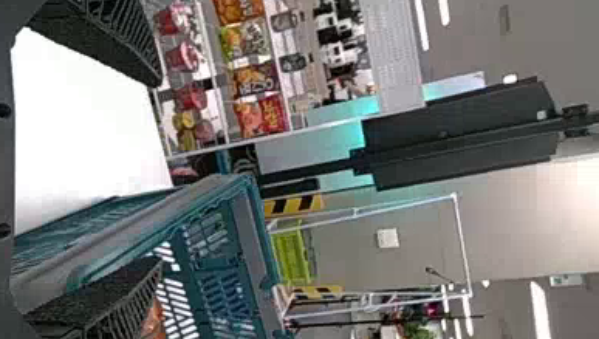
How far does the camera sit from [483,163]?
136.9 centimetres

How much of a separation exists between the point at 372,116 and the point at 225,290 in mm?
1158

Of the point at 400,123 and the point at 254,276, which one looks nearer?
the point at 254,276

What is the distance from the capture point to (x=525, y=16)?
120.77 inches

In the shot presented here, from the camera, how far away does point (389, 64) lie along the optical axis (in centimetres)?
143.5

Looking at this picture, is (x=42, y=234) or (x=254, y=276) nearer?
(x=42, y=234)

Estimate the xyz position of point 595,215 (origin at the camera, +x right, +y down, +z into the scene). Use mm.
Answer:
(1668, 262, 1890)

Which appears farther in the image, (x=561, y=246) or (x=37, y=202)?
(x=561, y=246)

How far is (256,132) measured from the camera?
153.9 centimetres

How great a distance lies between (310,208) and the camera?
2233 millimetres

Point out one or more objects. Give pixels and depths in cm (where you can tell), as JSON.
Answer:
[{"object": "basket", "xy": [254, 242], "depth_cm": 48.9}, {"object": "orange bottle", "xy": [154, 324]}]

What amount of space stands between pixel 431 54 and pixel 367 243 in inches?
149.75

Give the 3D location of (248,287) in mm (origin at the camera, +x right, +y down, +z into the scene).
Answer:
(-77, 178, 504)

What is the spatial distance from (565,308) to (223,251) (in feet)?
12.24

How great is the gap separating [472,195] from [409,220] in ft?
1.31

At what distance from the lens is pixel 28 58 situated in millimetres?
445

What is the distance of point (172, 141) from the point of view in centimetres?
163.7

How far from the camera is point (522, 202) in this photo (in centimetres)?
195.8
